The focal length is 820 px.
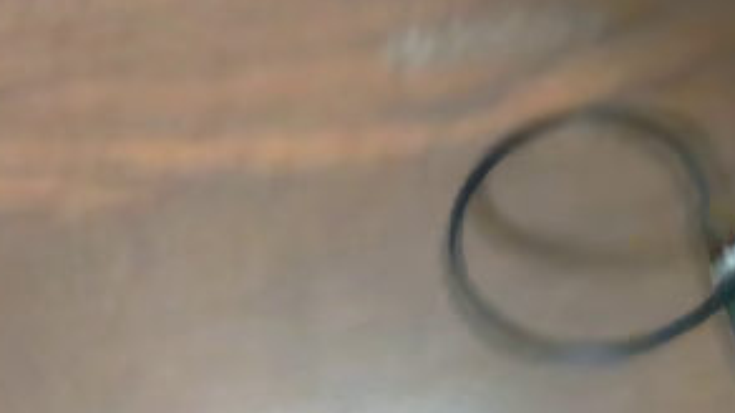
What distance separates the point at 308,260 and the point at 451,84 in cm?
8.7

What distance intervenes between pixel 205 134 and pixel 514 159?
125mm

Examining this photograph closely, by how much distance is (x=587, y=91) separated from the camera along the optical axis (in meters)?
0.30

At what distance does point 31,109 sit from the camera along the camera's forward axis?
0.36 m

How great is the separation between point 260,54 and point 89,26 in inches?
3.02

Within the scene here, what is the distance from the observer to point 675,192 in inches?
11.33

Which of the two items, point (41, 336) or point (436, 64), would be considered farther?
point (41, 336)

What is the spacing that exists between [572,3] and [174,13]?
160 mm

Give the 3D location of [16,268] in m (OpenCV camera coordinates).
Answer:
(-0.143, 0.026, 0.353)

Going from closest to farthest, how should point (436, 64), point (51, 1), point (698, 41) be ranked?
point (698, 41)
point (436, 64)
point (51, 1)

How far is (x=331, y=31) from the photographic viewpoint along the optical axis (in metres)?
0.33

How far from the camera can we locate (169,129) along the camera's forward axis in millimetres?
344

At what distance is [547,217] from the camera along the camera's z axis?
299 millimetres

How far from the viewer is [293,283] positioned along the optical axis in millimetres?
321

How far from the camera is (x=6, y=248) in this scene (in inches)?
14.02

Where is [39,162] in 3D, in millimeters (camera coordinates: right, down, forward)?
(-134, -17, 358)

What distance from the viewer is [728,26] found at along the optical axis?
0.957ft

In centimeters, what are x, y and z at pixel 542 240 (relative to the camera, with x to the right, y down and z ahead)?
(6.5, 1.3, 29.8)

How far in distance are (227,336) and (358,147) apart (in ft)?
0.29

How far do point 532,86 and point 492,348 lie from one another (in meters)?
0.10

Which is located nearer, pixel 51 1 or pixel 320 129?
pixel 320 129

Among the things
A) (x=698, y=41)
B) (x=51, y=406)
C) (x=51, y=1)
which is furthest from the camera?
(x=51, y=1)

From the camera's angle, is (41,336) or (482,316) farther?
(41,336)
